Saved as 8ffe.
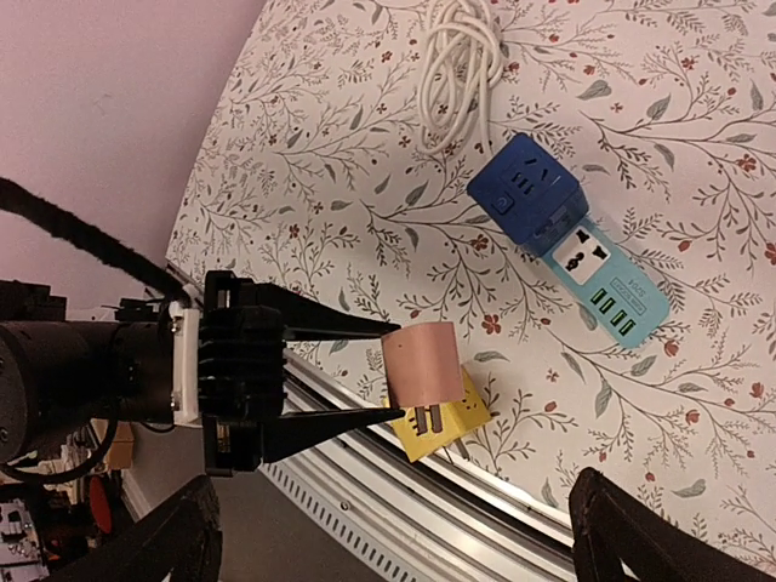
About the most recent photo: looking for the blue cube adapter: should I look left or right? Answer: right
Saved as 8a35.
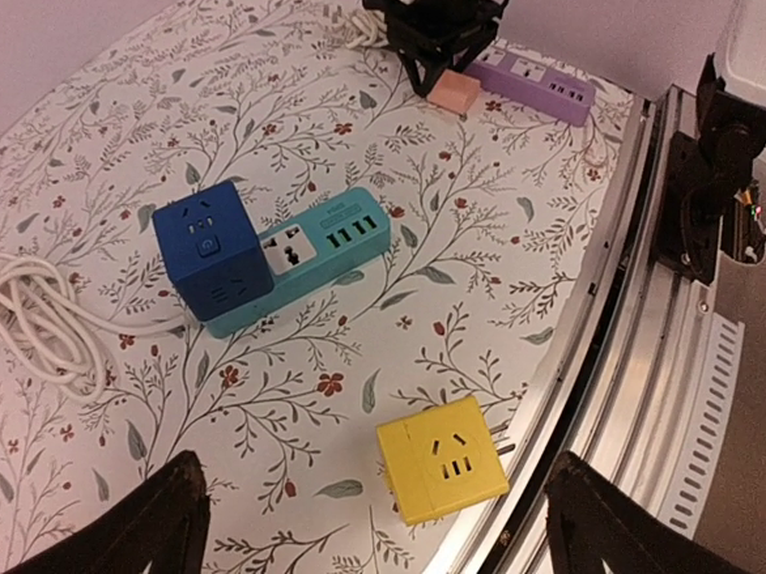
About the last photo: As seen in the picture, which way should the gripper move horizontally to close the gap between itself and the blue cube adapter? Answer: left
